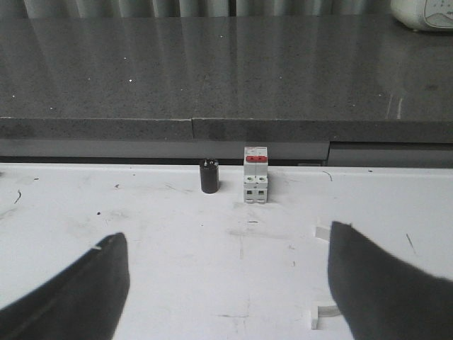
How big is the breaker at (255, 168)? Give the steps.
Real size ~ 8.3 cm
Endpoints: (255, 146), (255, 202)
Size in pixels = 202 - 146 = 56 px
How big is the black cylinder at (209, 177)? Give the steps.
Real size ~ 5.5 cm
Endpoints: (209, 159), (209, 193)
Size in pixels = 193 - 159 = 34 px
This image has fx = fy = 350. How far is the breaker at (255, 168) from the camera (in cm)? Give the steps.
Depth = focal length * real size / size in pixels = 350 * 8.3 / 56 = 51.9 cm
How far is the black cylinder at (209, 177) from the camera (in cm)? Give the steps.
Depth = focal length * real size / size in pixels = 350 * 5.5 / 34 = 56.6 cm
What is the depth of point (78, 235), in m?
0.493
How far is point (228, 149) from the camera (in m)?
0.600
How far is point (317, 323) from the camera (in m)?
0.381
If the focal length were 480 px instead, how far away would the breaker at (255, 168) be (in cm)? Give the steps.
Depth = focal length * real size / size in pixels = 480 * 8.3 / 56 = 71.1 cm
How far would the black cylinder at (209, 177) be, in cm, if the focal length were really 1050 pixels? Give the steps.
Depth = focal length * real size / size in pixels = 1050 * 5.5 / 34 = 169.9 cm
